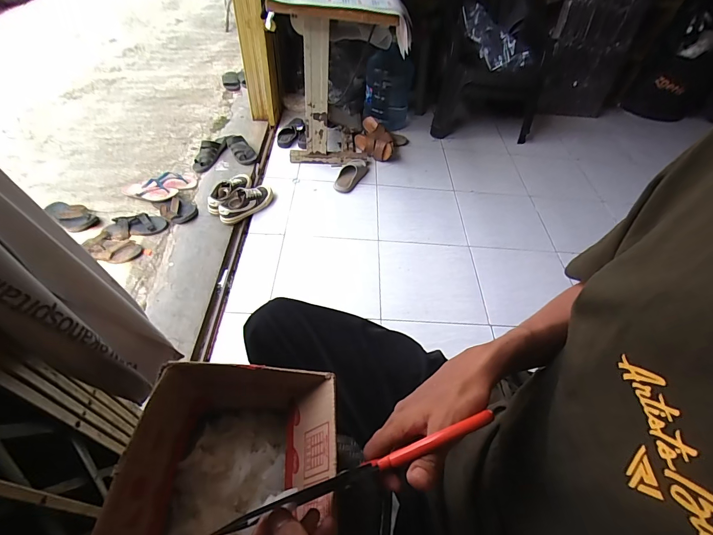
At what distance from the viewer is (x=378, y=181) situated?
1706mm

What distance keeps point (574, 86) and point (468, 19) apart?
808mm

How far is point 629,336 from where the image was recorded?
0.208 meters

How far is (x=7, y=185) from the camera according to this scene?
326 mm

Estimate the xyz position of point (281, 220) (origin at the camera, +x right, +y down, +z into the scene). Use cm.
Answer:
(-32.4, -20.4, 152.7)

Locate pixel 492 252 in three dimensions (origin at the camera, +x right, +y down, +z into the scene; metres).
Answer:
(0.587, -0.064, 1.484)

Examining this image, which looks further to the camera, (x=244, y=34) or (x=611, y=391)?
(x=244, y=34)

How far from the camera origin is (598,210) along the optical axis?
1701 millimetres

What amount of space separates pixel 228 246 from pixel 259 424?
1111mm

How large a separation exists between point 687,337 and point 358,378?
15.27 inches

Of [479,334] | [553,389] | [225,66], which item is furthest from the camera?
[225,66]

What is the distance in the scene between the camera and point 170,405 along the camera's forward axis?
34.4 cm

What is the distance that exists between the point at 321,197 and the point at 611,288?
4.841 ft

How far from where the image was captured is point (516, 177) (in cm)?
183.0

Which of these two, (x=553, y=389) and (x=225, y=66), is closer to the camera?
(x=553, y=389)

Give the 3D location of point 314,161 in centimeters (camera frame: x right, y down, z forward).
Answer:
(-20.9, -53.0, 176.6)

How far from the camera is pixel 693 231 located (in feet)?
0.640

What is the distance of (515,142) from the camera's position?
6.570ft

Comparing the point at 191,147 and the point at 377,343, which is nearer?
the point at 377,343

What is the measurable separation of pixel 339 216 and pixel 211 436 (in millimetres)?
1209

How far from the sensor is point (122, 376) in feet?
1.366

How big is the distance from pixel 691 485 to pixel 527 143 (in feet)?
7.242

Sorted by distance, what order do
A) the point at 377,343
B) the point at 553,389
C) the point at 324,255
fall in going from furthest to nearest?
the point at 324,255 → the point at 377,343 → the point at 553,389
